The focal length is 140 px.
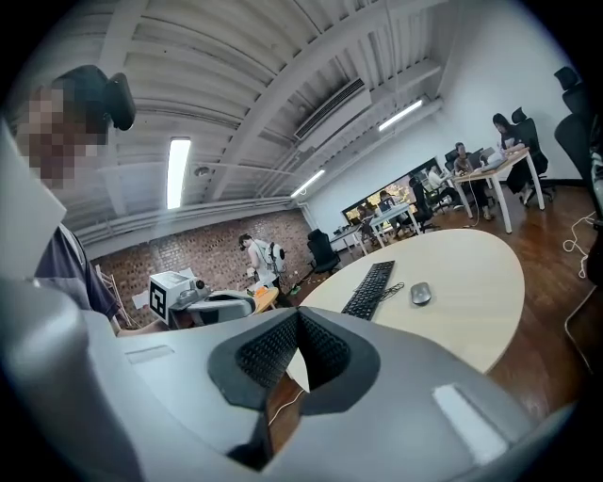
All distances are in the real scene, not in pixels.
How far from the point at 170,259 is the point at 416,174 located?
6283 millimetres

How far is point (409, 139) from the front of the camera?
3.033 meters

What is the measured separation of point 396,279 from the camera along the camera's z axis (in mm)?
524

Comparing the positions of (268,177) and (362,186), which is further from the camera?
(362,186)

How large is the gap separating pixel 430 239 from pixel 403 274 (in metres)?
0.326

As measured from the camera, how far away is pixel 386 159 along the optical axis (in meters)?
3.597

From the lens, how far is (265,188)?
3.549 m

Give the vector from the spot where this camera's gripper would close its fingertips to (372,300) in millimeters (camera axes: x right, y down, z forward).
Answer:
(269, 177, 354)

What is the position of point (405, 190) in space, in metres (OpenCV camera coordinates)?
(3.184, -1.431, 3.625)

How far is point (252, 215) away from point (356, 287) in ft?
11.963

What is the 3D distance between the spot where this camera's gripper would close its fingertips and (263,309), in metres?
1.212

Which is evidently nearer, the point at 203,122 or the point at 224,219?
the point at 203,122

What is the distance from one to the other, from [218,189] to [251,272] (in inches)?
72.96

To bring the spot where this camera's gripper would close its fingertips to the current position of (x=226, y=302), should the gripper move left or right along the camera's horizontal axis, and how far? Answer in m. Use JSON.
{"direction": "left", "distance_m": 0.107}

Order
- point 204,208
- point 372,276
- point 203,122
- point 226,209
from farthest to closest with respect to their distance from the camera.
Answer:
point 226,209 → point 204,208 → point 203,122 → point 372,276

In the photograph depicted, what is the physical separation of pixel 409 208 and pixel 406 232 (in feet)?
4.805

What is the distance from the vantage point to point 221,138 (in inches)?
68.66

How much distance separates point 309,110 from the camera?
6.532 feet

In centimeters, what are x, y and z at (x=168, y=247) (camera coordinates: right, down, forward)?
(-240.8, 17.1, 203.1)

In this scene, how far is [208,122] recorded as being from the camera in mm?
1358

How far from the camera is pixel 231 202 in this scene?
2.884 m

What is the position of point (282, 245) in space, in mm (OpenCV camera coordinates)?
(-545, 222, 4167)

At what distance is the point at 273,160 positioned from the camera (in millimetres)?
2926

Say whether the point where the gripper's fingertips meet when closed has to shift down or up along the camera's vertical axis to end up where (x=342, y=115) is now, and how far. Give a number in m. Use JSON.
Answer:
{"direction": "up", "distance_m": 2.168}

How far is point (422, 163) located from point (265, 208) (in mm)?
4907

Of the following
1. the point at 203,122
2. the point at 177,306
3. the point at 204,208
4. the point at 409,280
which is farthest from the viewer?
the point at 204,208

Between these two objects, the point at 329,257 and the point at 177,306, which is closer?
the point at 177,306
